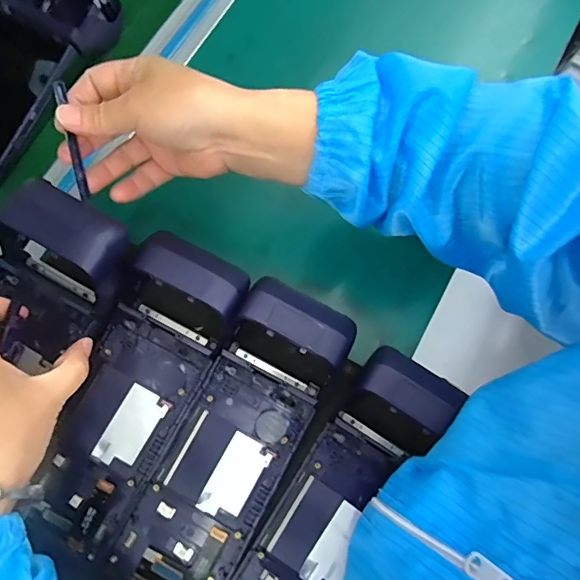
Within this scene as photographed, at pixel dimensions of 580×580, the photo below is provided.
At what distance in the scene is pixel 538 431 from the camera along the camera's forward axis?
9.63 inches

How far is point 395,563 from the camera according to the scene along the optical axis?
0.245 metres

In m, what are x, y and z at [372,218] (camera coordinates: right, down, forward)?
(0.054, -0.047, 0.309)

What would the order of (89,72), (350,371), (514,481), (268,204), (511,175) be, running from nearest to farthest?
(514,481) → (511,175) → (89,72) → (350,371) → (268,204)

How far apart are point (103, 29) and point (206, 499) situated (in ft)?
1.281

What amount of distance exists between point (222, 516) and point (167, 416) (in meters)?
0.078

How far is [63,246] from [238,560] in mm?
234

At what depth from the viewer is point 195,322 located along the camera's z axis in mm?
362

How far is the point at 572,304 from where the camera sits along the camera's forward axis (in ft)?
1.037

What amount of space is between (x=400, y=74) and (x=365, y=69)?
2.3 cm

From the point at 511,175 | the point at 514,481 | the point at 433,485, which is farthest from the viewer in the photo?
the point at 511,175

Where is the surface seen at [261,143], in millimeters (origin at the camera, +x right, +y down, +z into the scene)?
(-17, -88, 285)

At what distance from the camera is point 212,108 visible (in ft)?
0.913

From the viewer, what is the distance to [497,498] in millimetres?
221

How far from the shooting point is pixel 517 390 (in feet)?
0.857

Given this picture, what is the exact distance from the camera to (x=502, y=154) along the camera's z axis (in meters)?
0.276

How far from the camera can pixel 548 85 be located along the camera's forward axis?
0.291 metres

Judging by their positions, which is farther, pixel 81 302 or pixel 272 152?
pixel 81 302

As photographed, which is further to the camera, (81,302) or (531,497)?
(81,302)

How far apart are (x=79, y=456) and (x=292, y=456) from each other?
0.485ft

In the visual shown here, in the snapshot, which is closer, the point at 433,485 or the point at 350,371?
the point at 433,485

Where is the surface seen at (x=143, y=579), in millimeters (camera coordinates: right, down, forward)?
(-97, 192, 308)

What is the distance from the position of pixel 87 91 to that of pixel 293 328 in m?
0.205
